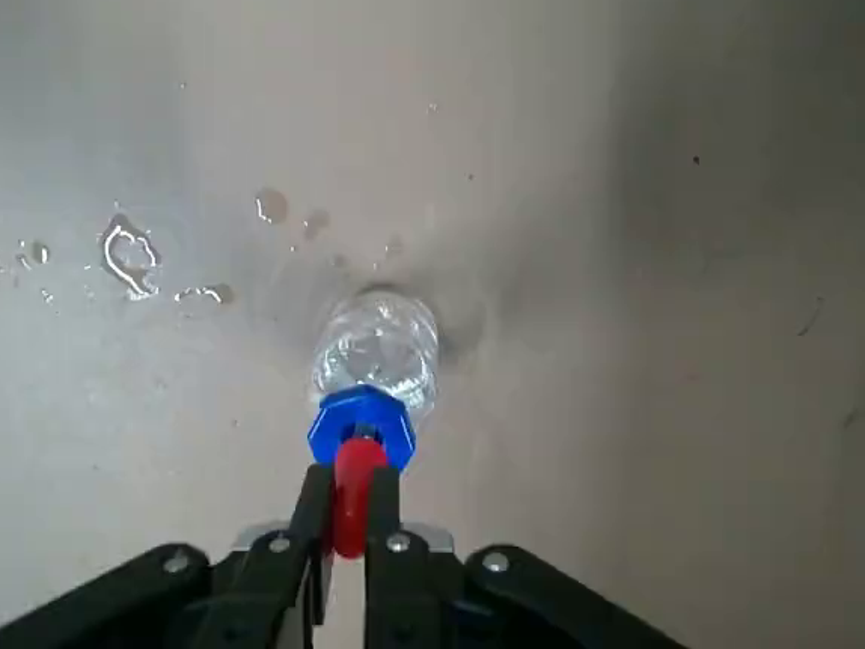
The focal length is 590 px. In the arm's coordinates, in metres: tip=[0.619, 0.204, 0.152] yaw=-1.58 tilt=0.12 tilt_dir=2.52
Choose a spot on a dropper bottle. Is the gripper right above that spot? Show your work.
Dropper bottle: pixel (375, 357)
Going straight down, the gripper lands at: (368, 439)
Gap right in the picture ≈ -0.001 m
Gap up in the picture ≈ 0.013 m
Picture right, in the arm's axes = (cos(yaw), sin(yaw)) = (cos(-1.58), sin(-1.58)) = (-0.009, -1.000)
Picture up, in the arm's axes = (-sin(yaw), cos(yaw)) = (1.000, -0.009)
Move = gap right × picture right + gap up × picture up = -0.001 × (-0.009, -1.000) + 0.013 × (1.000, -0.009) = (0.013, 0.001) m
New position = tip + move = (0.619, 0.204) + (0.013, 0.001) = (0.632, 0.205) m
Distance to move = √(0.013² + 0.001²) = 0.013 m
Lined up (within 0.02 m)? 0.013 < 0.02, so yes
